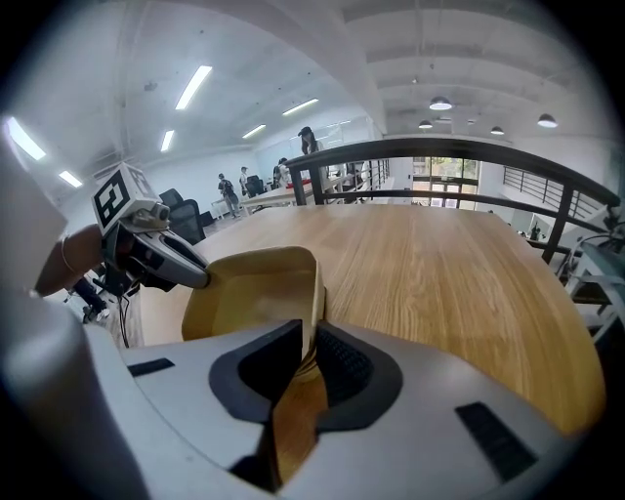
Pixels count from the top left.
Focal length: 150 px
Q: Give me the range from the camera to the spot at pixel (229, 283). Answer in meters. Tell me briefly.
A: Roughly 0.18 m.
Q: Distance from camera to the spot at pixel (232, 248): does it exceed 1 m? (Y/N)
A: N
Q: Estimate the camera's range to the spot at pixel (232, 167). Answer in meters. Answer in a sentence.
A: It's roughly 5.13 m from the lens.
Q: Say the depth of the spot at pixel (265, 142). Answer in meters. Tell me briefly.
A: 5.10 m from the camera.
